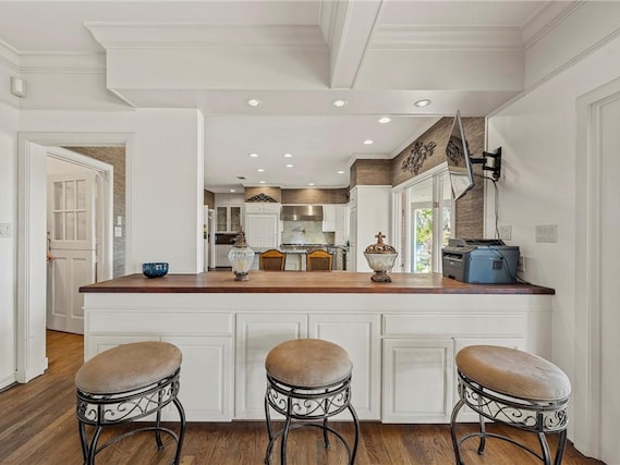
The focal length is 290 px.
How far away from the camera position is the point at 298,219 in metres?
7.80

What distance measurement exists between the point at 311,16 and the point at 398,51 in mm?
638

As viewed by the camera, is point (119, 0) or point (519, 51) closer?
point (119, 0)

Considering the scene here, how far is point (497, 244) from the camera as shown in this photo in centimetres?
206

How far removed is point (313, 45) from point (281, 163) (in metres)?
3.46

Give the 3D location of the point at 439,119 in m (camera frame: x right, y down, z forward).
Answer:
(1.41, -1.23, 3.15)

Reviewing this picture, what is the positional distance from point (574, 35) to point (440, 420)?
2431mm

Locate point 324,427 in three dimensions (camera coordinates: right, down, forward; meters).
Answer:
(0.08, 1.12, 1.65)

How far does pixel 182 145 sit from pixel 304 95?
3.53 feet

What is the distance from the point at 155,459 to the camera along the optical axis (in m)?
1.57

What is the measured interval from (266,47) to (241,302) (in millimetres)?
1735

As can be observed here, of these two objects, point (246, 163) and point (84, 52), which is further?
point (246, 163)

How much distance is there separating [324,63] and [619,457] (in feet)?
9.34

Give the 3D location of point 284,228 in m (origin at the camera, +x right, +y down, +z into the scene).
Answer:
(-0.74, -0.12, 8.26)

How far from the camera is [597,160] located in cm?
161

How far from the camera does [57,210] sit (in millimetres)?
3538

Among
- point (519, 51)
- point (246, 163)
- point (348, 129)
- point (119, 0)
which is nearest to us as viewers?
point (119, 0)

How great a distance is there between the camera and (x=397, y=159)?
4558mm

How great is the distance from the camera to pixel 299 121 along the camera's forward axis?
3.35 meters

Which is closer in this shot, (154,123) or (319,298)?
(319,298)

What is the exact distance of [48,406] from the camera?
2017 millimetres

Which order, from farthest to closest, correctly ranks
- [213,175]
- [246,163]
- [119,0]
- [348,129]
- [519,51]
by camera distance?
[213,175] → [246,163] → [348,129] → [519,51] → [119,0]

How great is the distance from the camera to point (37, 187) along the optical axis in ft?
7.92
